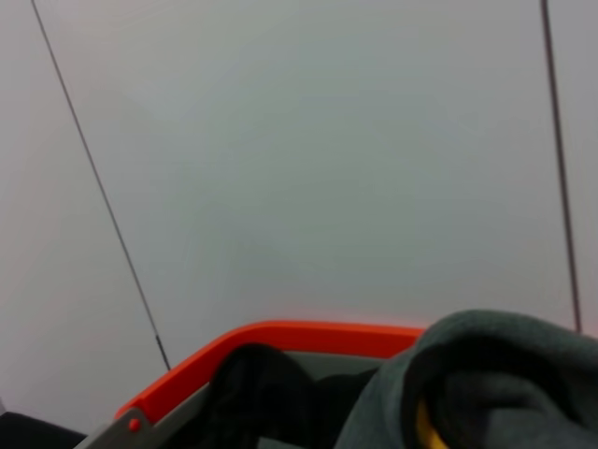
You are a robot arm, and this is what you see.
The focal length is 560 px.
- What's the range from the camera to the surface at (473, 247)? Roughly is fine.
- 14 in
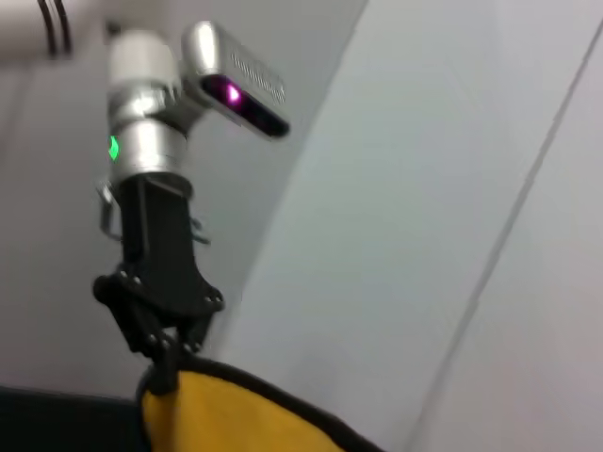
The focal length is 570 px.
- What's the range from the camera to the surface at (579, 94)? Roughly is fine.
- 23 in
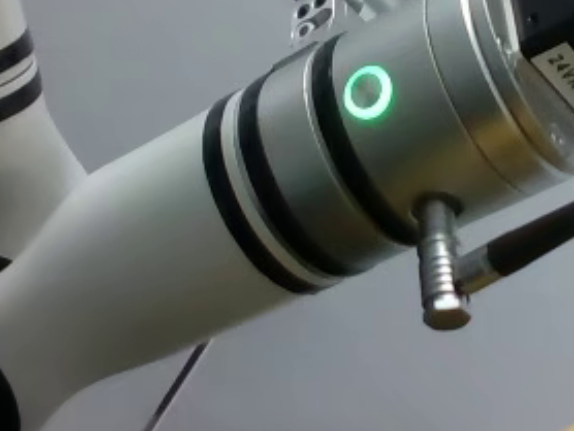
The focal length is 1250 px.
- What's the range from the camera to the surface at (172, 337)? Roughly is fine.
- 13 in
